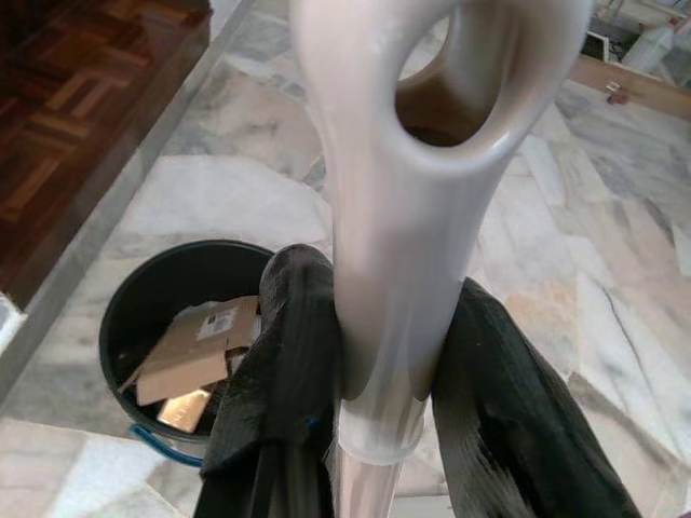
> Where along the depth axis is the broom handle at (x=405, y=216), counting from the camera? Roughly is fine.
0.06 metres.
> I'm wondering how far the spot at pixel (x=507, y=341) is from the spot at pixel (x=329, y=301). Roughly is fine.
0.03 metres.
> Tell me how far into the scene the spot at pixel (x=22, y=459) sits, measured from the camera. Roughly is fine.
0.67 metres.
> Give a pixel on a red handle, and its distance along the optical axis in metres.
This image doesn't seem to have a red handle in it.
